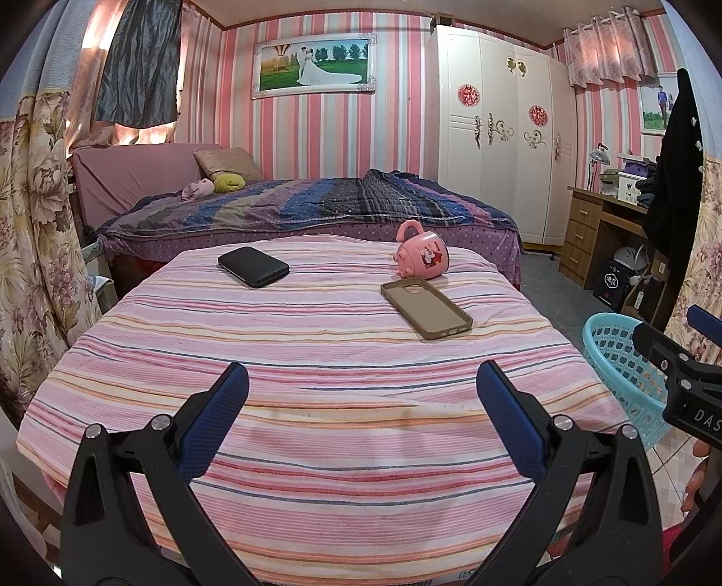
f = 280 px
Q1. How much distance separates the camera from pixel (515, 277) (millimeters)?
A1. In this image, the depth of pixel (515, 277) is roughly 1021 mm.

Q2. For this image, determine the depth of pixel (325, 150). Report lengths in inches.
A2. The camera sees pixel (325, 150) at a depth of 104.9 in.

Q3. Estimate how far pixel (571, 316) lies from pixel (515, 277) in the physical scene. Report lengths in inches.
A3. In the real scene, pixel (515, 277) and pixel (571, 316) are separated by 26.9 in, point to point.

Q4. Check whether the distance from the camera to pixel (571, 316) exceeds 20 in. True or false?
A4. True.

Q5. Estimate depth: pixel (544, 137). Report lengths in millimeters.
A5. The distance from the camera to pixel (544, 137) is 1963 mm.

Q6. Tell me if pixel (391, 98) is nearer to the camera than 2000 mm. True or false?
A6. False.

